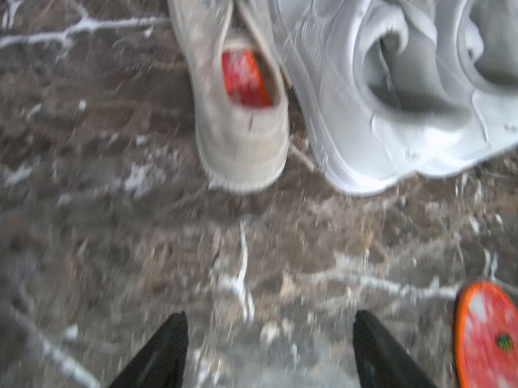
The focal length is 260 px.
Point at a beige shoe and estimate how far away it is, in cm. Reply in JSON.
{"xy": [243, 141], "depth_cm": 17.6}
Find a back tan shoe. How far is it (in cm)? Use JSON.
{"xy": [243, 108], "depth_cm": 16.5}
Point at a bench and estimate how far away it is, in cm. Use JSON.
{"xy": [59, 230], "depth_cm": 20.8}
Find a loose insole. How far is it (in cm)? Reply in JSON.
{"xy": [498, 352], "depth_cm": 22.5}
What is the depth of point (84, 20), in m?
0.265
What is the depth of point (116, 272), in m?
0.205
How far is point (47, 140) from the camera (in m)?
0.226
